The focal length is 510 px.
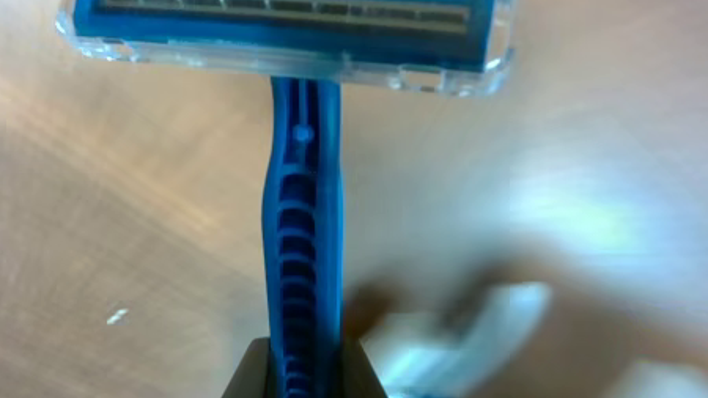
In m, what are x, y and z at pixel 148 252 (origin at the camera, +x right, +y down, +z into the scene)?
(-0.063, 0.016, 0.153)

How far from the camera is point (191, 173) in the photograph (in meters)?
0.145

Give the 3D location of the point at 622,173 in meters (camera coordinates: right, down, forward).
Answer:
(0.089, -0.009, 0.178)

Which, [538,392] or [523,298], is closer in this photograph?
[523,298]

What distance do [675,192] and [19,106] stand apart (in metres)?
0.210

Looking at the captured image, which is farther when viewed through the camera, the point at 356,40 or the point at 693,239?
the point at 693,239

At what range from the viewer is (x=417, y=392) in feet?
0.661

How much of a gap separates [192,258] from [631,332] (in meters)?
0.172

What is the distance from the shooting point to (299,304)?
3.13 inches

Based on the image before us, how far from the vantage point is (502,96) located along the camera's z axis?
0.156 m

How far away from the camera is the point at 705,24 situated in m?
0.161

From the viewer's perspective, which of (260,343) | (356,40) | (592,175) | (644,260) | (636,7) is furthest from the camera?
(644,260)

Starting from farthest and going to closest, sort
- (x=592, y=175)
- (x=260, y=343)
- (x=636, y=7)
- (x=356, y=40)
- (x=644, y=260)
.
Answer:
(x=644, y=260) > (x=592, y=175) > (x=636, y=7) > (x=260, y=343) > (x=356, y=40)

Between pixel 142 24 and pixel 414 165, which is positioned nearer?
pixel 142 24

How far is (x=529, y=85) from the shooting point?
157 millimetres

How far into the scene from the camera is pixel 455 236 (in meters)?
0.175

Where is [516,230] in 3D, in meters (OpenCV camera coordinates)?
(0.055, 0.010, 0.179)

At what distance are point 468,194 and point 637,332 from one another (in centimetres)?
10.3

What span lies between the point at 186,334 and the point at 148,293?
0.020m

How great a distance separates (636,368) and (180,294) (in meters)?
0.186

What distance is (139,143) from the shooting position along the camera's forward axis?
0.138 metres

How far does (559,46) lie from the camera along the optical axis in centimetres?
15.4
